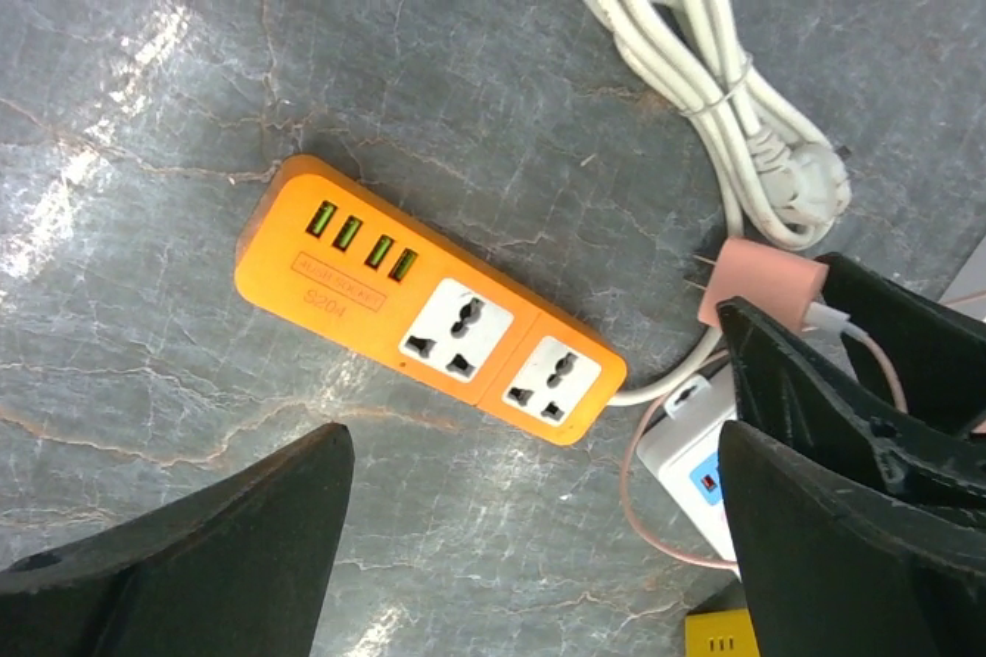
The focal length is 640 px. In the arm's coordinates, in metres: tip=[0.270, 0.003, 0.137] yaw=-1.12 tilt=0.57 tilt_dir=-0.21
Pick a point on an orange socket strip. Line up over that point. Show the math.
Orange socket strip: pixel (345, 268)
Spot straight below the gripper: (434, 298)
Error right in the image ≈ -0.030 m
Error up in the image ≈ 0.016 m
Image right, in the arm's axes = (cos(yaw), sin(yaw)) = (cos(-1.12), sin(-1.12)) = (0.436, -0.900)
Image up, in the arm's axes = (-sin(yaw), cos(yaw)) = (0.900, 0.436)
Move = error right * image right + error up * image up = -0.030 * (0.436, -0.900) + 0.016 * (0.900, 0.436) = (0.001, 0.034) m
Target = tip + move = (0.270, 0.003) + (0.001, 0.034) = (0.271, 0.037) m
Distance to move = sqrt(0.001^2 + 0.034^2) = 0.034 m
Lined up to begin with (within 0.02 m)? 0.034 >= 0.02, so no
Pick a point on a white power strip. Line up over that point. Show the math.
White power strip: pixel (675, 450)
Spot straight below the gripper: (434, 298)
Error right in the image ≈ 0.116 m
Error up in the image ≈ -0.100 m
Image right, in the arm's axes = (cos(yaw), sin(yaw)) = (cos(-1.12), sin(-1.12)) = (0.436, -0.900)
Image up, in the arm's axes = (-sin(yaw), cos(yaw)) = (0.900, 0.436)
Move = error right * image right + error up * image up = 0.116 * (0.436, -0.900) + (-0.100) * (0.900, 0.436) = (-0.039, -0.148) m
Target = tip + move = (0.270, 0.003) + (-0.039, -0.148) = (0.231, -0.145) m
Distance to move = sqrt((-0.039)^2 + (-0.148)^2) = 0.153 m
Lined up to begin with (within 0.02 m)? 0.153 >= 0.02, so no
